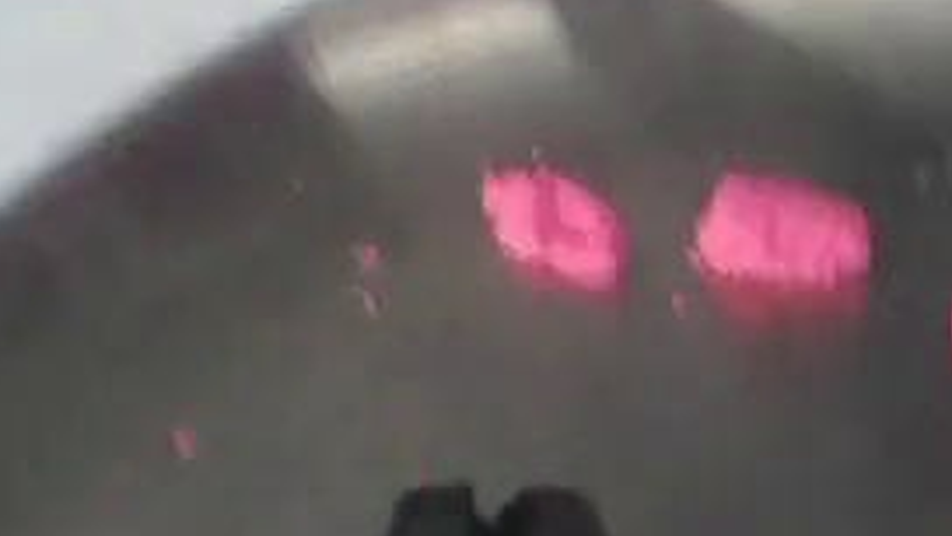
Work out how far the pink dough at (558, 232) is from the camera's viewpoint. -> 16.5 centimeters
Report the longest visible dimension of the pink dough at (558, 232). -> 1.5 centimeters
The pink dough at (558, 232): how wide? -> 1.0 centimeters
